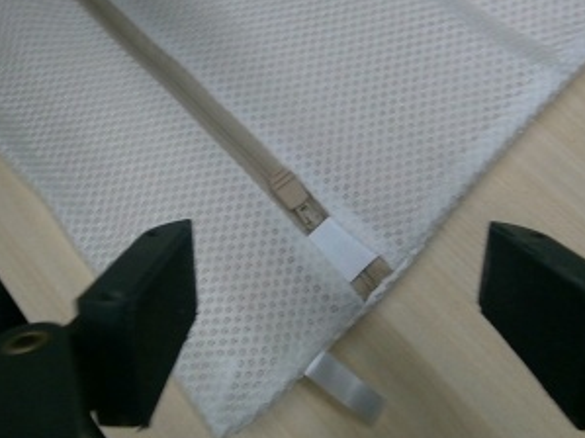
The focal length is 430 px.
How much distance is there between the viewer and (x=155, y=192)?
0.18 meters

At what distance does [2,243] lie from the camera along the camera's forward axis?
185 mm

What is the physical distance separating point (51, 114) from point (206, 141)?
7.7cm

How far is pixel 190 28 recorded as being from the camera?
19.8 centimetres

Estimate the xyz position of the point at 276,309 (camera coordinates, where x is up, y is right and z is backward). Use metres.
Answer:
(-0.035, -0.006, -0.164)

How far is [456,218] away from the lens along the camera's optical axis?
0.16 m

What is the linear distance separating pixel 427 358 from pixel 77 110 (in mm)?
184

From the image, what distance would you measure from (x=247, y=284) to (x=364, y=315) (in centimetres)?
4.7

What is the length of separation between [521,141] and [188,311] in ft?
0.48

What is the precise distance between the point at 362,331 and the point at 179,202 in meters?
0.09

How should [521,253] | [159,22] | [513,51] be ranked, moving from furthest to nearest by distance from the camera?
[159,22] → [513,51] → [521,253]

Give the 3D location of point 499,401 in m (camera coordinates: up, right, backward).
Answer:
(-0.064, 0.073, -0.147)

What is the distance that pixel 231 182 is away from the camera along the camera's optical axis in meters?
0.18

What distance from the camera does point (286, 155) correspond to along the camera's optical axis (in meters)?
0.18

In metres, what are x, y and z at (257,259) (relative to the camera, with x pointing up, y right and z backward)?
(-0.016, -0.014, -0.170)

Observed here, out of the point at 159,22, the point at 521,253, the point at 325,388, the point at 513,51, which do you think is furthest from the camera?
the point at 159,22

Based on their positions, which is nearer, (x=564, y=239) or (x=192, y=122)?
(x=564, y=239)

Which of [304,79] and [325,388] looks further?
[304,79]

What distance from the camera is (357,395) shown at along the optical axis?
0.502 feet

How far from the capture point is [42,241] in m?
0.18

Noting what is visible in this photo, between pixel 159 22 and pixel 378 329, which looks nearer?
pixel 378 329

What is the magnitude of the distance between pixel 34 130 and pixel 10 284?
7.1 cm

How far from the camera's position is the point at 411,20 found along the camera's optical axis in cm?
18.5
